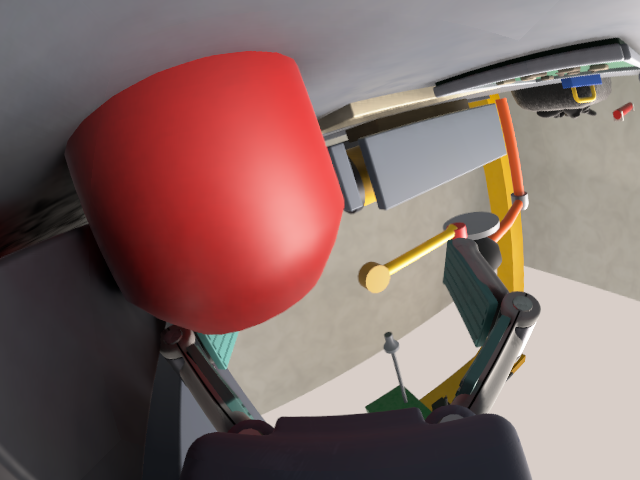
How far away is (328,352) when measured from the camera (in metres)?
4.243

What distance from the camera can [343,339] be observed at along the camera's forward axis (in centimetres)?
429.8

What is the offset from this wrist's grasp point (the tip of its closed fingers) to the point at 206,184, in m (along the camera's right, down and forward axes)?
(-0.033, -0.026, -0.081)

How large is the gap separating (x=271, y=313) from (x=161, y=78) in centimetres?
6.2

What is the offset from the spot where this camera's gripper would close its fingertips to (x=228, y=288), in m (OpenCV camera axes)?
(-0.030, -0.004, -0.074)

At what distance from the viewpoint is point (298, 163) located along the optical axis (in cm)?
6.6

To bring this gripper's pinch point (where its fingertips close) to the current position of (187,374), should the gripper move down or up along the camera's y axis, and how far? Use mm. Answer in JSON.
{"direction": "down", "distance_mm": 31}

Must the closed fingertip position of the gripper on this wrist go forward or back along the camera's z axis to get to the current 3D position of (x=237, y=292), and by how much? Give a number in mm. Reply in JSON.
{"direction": "back", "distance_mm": 73}

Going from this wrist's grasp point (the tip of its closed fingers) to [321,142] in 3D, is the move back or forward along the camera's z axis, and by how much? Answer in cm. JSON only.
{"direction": "back", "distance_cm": 5.8}

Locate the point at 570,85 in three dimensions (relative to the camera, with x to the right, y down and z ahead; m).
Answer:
(0.555, -0.342, 0.420)

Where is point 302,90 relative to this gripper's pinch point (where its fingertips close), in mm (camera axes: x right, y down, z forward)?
(-16, -55, -63)

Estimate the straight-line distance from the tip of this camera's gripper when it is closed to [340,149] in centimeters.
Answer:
14.1

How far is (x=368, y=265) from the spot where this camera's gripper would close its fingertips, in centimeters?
23.1

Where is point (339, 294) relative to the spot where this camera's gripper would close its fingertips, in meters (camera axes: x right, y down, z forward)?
(0.266, 0.757, 3.988)

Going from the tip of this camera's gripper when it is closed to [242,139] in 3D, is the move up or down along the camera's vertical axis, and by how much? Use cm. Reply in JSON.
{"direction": "up", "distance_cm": 3.5}

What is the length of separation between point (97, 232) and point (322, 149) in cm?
6.3

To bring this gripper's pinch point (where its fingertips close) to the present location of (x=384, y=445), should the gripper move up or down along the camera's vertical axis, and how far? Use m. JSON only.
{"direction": "down", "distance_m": 0.023}

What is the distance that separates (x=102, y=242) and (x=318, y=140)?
6.2cm

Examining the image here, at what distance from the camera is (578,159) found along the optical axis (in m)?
3.220

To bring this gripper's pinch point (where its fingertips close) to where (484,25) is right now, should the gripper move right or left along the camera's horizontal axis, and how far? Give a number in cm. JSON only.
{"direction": "right", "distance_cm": 4.5}
